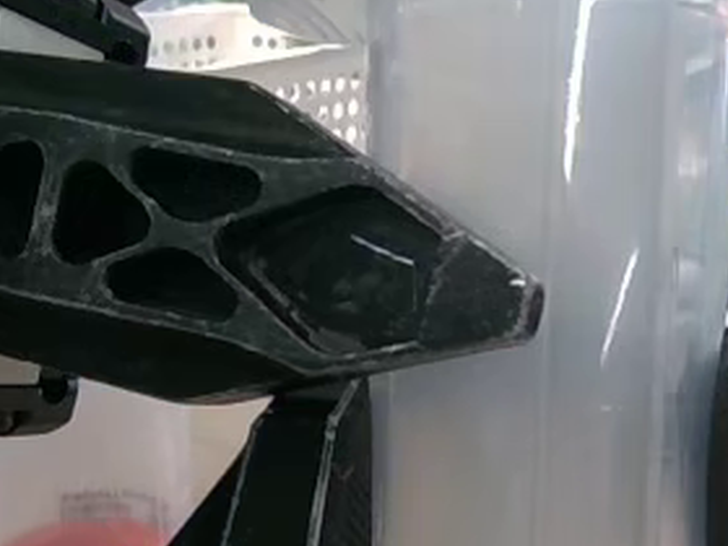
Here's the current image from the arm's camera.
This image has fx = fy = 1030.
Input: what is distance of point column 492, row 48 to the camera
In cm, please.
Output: 8.9 cm
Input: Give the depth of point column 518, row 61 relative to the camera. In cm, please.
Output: 8.9 cm
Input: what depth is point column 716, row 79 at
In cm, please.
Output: 9.0 cm
